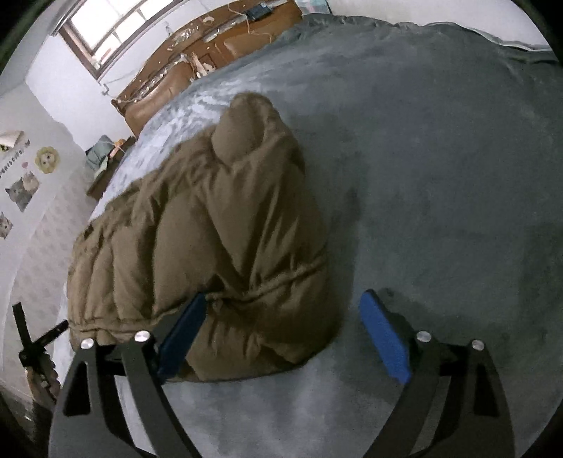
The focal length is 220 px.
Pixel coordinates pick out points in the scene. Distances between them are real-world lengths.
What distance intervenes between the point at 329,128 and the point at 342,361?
0.762ft

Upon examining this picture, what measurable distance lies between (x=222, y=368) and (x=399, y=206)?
157 millimetres

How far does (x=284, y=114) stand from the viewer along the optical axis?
303mm

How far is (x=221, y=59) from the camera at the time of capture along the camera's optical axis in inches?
47.41

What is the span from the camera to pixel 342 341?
4.27 inches

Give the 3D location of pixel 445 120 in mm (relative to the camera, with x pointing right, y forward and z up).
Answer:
(166, 152, 115)

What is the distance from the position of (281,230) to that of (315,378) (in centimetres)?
8.9

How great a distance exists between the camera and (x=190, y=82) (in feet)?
4.194

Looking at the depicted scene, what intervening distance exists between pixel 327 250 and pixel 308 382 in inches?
3.48

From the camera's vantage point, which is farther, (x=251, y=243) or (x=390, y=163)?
(x=390, y=163)

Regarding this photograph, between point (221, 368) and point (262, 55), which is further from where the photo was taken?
point (262, 55)

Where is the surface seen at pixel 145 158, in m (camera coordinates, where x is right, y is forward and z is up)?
(-0.594, 0.745, 0.315)

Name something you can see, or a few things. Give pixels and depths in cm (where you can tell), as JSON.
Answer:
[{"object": "jacket", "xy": [218, 240], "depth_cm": 12.3}, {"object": "window", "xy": [116, 28]}]

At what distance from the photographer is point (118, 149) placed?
1.417 meters

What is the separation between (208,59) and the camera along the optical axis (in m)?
1.192

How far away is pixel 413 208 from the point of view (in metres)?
0.129

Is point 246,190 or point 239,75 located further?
point 239,75

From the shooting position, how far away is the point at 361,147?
18.5 centimetres
